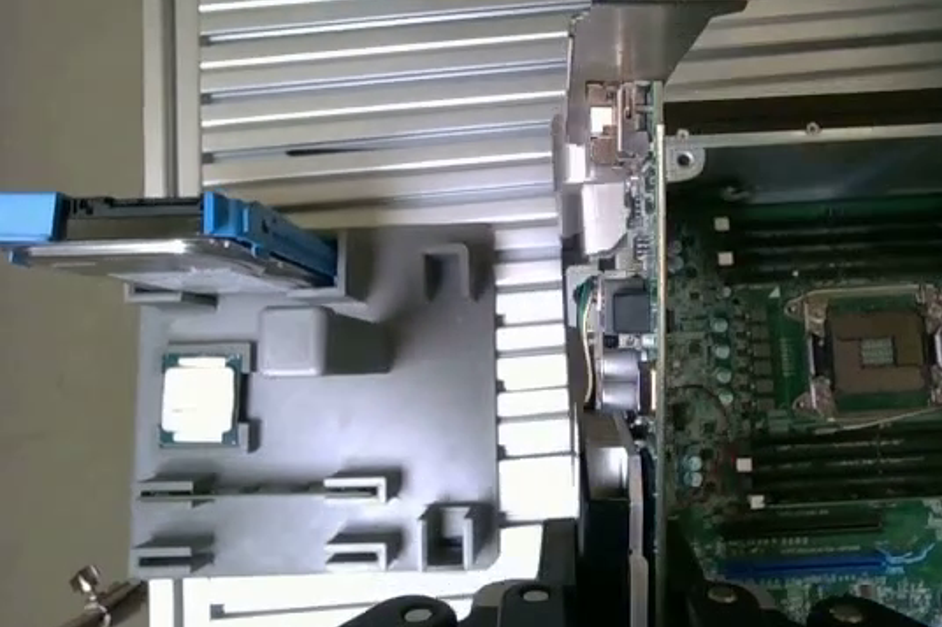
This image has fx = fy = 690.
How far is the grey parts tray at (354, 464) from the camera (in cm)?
41.4
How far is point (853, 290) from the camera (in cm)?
40.4
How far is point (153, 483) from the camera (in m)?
0.39
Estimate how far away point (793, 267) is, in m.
0.41
